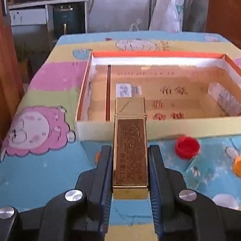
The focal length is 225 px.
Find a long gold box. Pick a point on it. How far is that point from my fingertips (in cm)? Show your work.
Where the fingertips would meet: at (131, 152), depth: about 13.1 cm
Long gold box: at (129, 150), depth: about 11.5 cm
Ahead = object depth - fingertip depth = 11.5 - 13.1 = -1.6 cm
Right of the fingertips: about -0.1 cm
Down from the fingertips: about -0.6 cm
Straight-line distance = sqrt(ahead^2 + right^2 + down^2) = sqrt((-1.6)^2 + (-0.1)^2 + (-0.6)^2) = 1.7 cm
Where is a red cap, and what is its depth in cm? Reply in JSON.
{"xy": [186, 145], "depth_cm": 27.0}
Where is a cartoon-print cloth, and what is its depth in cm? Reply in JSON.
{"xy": [38, 131], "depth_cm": 28.7}
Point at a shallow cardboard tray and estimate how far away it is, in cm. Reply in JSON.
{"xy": [170, 127], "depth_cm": 27.7}
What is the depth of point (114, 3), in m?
2.107
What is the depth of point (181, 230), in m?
0.066
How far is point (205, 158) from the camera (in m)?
0.259
